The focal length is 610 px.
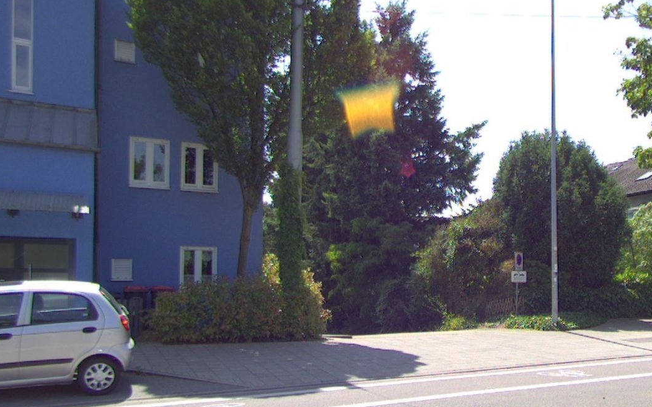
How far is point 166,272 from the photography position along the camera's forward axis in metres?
17.0

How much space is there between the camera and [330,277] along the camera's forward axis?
3353 cm

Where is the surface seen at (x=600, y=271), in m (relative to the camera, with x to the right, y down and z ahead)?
(9.86, 2.27, 20.66)

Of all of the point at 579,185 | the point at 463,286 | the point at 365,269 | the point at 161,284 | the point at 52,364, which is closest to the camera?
the point at 52,364

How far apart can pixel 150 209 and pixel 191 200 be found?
1.05 metres

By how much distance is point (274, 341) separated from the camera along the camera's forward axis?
1317 centimetres

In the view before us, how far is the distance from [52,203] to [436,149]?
25.0 m

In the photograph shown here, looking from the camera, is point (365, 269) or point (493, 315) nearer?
point (493, 315)

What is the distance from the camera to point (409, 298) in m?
27.0

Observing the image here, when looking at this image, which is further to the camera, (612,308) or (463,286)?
(463,286)

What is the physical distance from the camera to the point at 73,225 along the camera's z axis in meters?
14.0

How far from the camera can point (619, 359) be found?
416 inches

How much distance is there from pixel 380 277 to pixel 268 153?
1531 cm

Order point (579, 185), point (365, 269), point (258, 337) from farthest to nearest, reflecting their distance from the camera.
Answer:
point (365, 269) → point (579, 185) → point (258, 337)

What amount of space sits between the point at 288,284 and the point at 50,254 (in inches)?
194

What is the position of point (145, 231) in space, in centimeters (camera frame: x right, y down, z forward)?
(-462, 74, 1691)

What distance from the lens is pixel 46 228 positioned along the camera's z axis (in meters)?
13.8

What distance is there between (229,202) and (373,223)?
1385 centimetres

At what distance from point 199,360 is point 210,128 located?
5.92 meters

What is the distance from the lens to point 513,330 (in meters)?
15.6

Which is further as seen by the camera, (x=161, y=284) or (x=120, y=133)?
(x=120, y=133)

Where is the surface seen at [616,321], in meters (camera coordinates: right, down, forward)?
(9.05, 3.49, 17.72)

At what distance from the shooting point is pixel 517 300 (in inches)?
764
